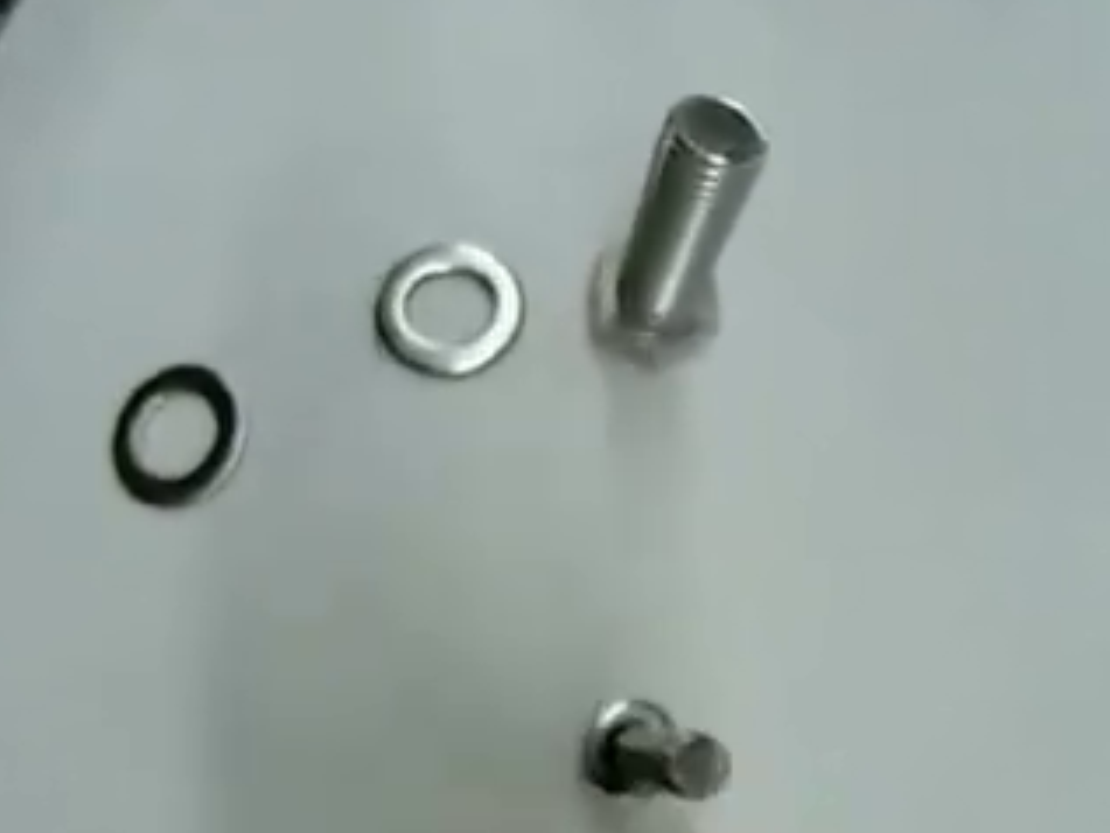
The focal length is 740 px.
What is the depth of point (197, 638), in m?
0.146
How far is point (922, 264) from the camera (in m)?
0.192
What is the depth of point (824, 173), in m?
0.197
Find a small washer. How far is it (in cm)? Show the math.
Pixel: (428, 355)
Edges: (376, 311), (523, 311)
Size in the image = 523 - 376 = 147 px
Physical size: about 3.6 cm
Depth = focal length * physical size / size in the image = 740 * 3.6 / 147 = 18.1 cm
